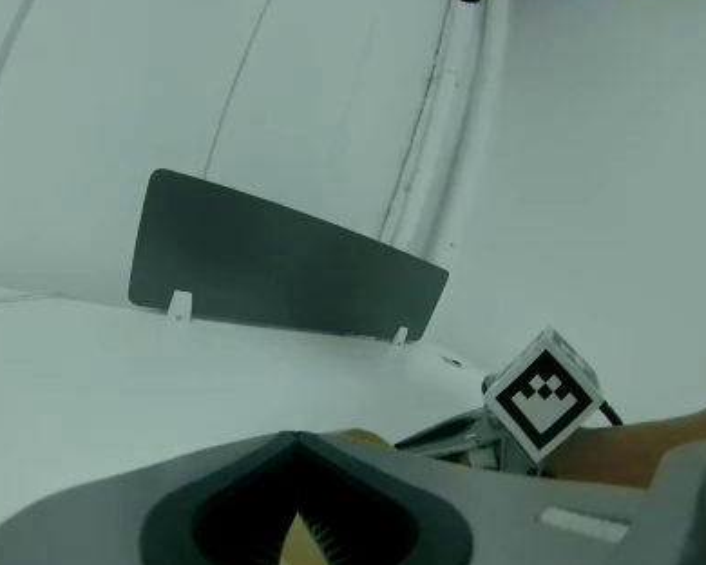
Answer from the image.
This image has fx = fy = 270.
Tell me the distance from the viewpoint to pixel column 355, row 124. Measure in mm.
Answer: about 661 millimeters
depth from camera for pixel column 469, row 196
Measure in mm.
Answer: about 894 millimeters
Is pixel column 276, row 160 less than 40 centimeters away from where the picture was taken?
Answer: no
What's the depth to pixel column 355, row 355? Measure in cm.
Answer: about 60.7 centimeters
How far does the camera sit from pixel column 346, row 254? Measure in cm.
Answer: about 59.9 centimeters
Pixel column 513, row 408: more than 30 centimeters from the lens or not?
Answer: no
